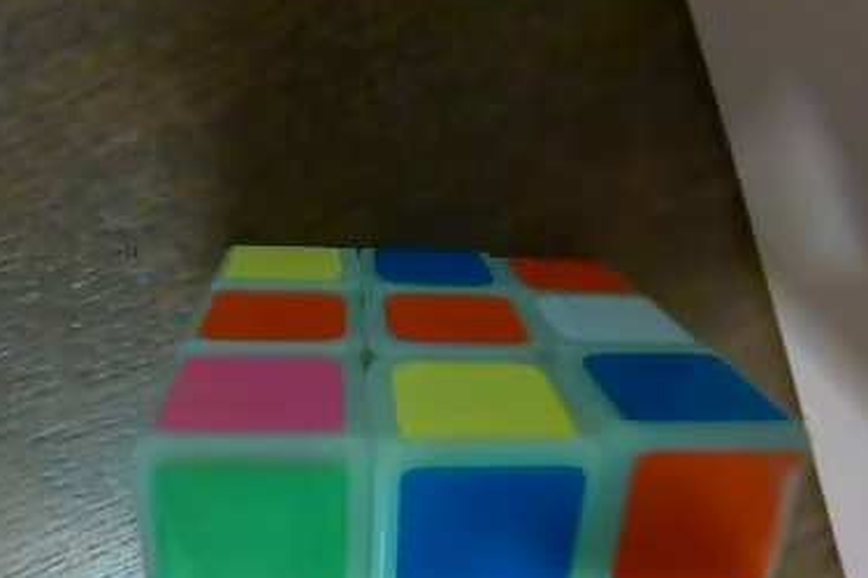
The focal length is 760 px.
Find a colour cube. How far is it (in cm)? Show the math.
Position in the image: (467, 477)
Endpoints: (142, 528), (783, 528)
Apparent size = 783 - 142 = 641 px
True size ≈ 5.6 cm
Depth = focal length · true size / apparent size = 760 · 5.6 / 641 = 6.6 cm
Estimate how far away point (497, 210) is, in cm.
11.0
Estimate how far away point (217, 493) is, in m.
0.060
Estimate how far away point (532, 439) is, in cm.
6.2
